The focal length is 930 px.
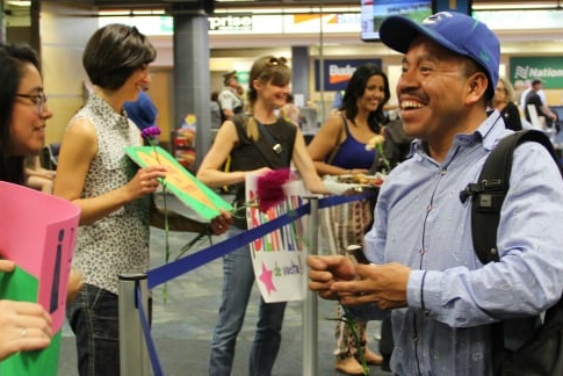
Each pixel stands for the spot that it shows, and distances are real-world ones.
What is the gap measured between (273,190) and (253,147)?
2.19 feet

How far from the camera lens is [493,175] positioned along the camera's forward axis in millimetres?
1913

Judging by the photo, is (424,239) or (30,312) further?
(424,239)

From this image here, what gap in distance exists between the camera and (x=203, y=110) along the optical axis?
1800 centimetres

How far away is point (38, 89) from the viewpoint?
2157 millimetres

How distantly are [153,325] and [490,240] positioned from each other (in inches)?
201

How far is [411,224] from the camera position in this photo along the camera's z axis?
6.89 feet

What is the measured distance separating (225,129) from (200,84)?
44.7ft

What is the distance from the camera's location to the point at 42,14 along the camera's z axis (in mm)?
16870

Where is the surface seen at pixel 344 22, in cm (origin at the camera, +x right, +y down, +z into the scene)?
(173, -455, 2553)

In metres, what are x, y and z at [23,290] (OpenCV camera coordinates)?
(-0.36, 0.14, 1.32)

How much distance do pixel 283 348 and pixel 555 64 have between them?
80.3 feet

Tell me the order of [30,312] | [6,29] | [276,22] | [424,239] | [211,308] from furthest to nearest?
1. [276,22]
2. [6,29]
3. [211,308]
4. [424,239]
5. [30,312]

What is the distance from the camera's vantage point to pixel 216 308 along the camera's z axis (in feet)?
23.9

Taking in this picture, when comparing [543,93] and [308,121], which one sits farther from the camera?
[543,93]

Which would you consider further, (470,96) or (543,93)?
(543,93)

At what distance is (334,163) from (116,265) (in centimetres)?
272

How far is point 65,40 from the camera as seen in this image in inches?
700

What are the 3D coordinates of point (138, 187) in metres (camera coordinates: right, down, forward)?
(-0.43, 0.00, 2.84)

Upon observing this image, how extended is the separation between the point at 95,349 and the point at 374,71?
304cm

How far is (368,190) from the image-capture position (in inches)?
191

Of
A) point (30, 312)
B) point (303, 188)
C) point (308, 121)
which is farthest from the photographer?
point (308, 121)

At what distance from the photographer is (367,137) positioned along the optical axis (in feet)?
18.1
